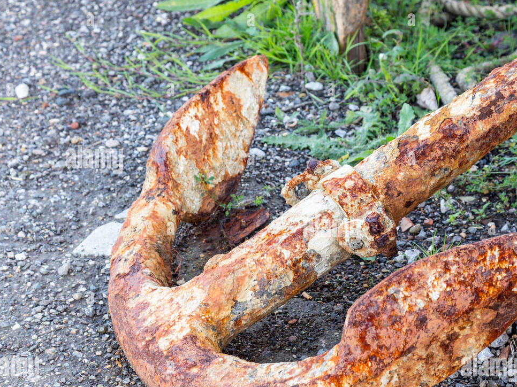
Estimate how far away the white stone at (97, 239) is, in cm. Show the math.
Edges: (84, 256), (120, 223)
Actual size ≈ 24.5 cm
Apparent size = sqrt((120 - 84)^2 + (256 - 223)^2) = 49 px
Focal length ≈ 620 px
Depth = focal length * actual size / apparent size = 620 * 24.5 / 49 = 310.0 cm
